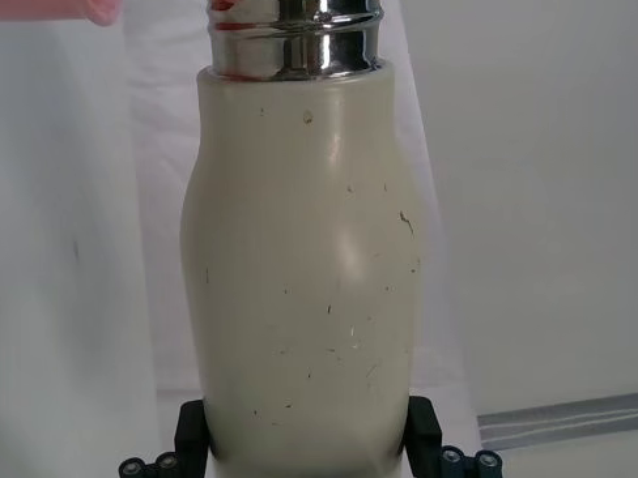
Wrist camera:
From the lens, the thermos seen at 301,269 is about 11.5 cm away.
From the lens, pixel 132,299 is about 40.6 cm away.
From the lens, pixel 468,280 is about 70.5 cm away.
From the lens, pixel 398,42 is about 59.4 cm away.
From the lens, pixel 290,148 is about 10.7 cm away.
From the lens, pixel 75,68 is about 34.5 cm away.
